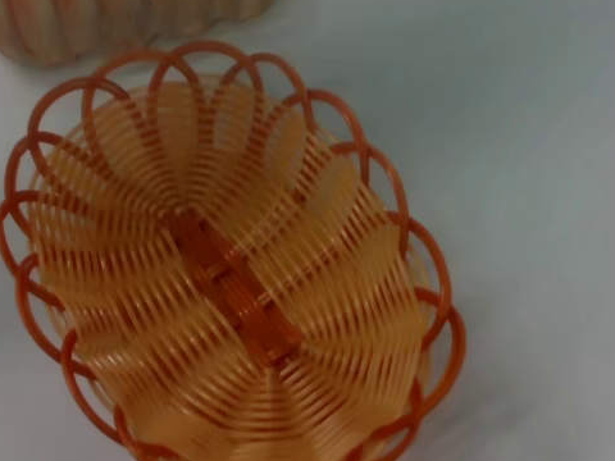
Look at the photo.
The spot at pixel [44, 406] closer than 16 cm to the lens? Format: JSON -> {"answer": false}
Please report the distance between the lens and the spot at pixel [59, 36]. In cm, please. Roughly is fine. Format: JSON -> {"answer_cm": 33}
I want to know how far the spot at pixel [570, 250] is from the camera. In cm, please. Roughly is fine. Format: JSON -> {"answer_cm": 28}
